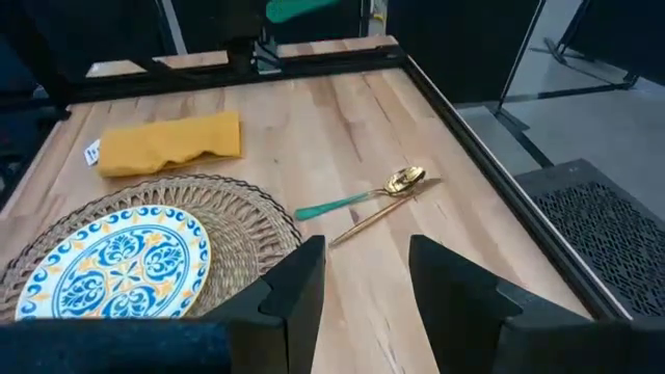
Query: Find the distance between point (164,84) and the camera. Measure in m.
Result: Looking through the camera, point (164,84) is about 0.710 m away.
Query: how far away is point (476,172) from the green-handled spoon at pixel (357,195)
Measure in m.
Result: The real-world distance between the green-handled spoon at pixel (357,195) and point (476,172) is approximately 0.199 m.
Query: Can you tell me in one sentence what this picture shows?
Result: A black two-fingered gripper is held over a light wooden tabletop with a patterned plate on a round woven placemat, a folded yellow cloth, and a green-handled spoon lying beside another thin utensil.
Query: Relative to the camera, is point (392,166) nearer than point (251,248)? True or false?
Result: false
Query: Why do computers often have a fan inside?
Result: The fan moves air to carry heat away so the parts don't overheat.
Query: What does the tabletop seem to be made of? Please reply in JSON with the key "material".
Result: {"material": "wood"}
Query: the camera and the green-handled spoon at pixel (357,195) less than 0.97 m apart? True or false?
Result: true
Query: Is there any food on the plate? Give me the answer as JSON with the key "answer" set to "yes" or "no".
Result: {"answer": "no"}
